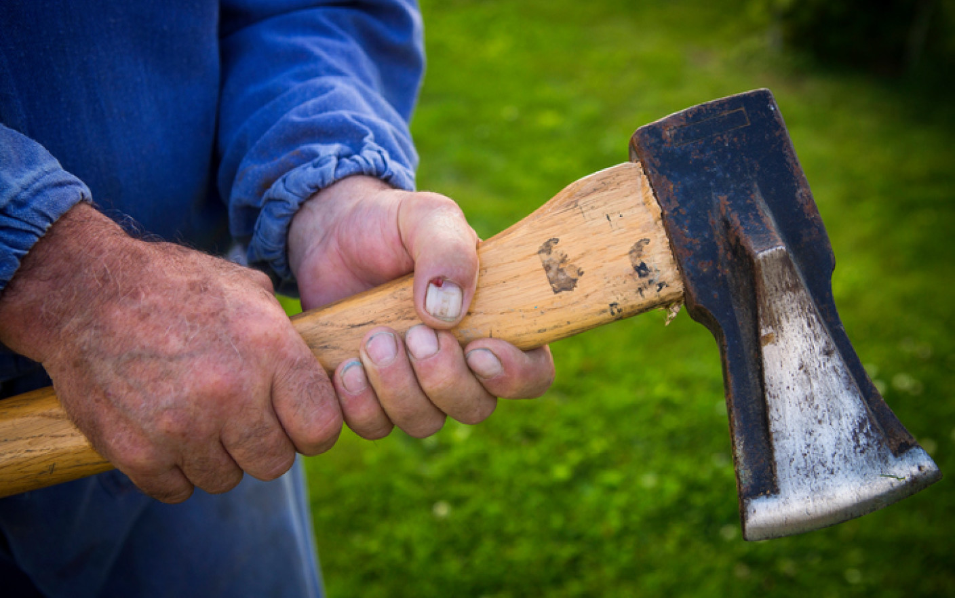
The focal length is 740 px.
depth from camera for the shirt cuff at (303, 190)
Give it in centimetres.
about 38.4 centimetres
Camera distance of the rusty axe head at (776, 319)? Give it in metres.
about 0.347 metres
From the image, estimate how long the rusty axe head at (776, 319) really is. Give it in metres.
about 0.206 metres
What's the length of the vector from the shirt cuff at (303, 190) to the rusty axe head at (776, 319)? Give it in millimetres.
about 242 millimetres
